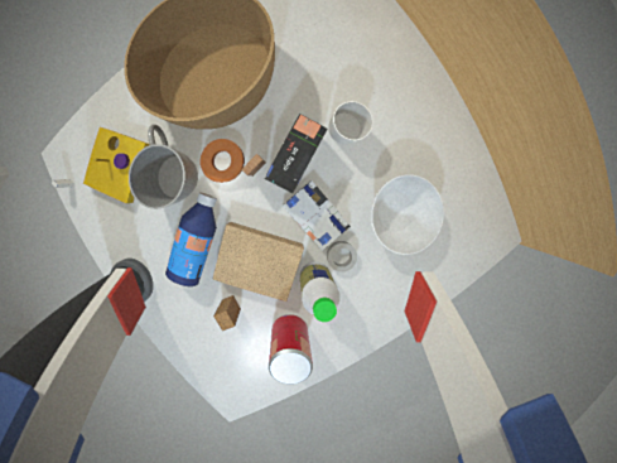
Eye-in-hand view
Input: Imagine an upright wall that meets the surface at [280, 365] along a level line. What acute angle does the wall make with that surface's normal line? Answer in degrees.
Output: 1 deg
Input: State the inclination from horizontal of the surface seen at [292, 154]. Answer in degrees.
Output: 0 deg
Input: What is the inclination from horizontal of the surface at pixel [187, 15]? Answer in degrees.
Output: 86 deg
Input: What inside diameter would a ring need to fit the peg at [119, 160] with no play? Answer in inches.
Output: 1.0 inches
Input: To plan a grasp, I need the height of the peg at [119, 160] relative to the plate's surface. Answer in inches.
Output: 0.5 inches
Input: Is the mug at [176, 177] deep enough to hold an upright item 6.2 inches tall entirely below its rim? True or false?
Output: false
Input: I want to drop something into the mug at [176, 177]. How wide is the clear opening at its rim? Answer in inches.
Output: 3.4 inches
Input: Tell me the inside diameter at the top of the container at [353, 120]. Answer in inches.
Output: 2.2 inches
